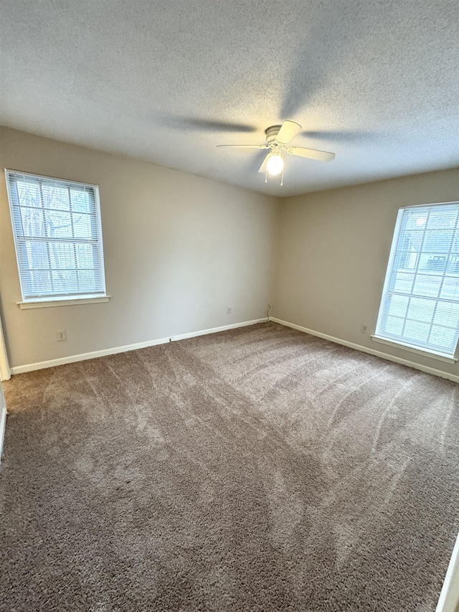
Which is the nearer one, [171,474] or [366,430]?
[171,474]

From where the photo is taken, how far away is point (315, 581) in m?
1.08

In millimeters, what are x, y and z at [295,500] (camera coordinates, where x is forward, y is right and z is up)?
(1434, 390, -1155)

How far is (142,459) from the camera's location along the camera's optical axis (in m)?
1.68

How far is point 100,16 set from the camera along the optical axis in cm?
113

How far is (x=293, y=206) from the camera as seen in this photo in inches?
175

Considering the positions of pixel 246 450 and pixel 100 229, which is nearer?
pixel 246 450

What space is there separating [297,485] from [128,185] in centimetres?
345

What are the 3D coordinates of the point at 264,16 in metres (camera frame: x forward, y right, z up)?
(1.09, 0.16, 1.31)

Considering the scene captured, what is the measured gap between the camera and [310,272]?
4.32 m

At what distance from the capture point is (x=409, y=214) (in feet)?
10.5

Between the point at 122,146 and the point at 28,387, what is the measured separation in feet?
8.84

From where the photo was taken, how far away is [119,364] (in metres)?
2.98

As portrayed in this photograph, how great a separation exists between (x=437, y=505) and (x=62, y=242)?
12.8ft

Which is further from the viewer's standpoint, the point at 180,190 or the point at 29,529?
the point at 180,190

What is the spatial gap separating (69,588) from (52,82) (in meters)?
2.78

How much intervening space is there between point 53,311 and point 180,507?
247cm

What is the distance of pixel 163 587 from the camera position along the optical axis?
1044 mm

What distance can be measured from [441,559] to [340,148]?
3069mm

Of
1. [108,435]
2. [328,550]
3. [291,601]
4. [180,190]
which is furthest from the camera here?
[180,190]

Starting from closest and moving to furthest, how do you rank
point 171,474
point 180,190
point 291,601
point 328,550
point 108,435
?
1. point 291,601
2. point 328,550
3. point 171,474
4. point 108,435
5. point 180,190

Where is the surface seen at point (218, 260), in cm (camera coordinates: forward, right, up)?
(405, -19, 76)

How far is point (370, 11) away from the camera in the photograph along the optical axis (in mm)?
1049
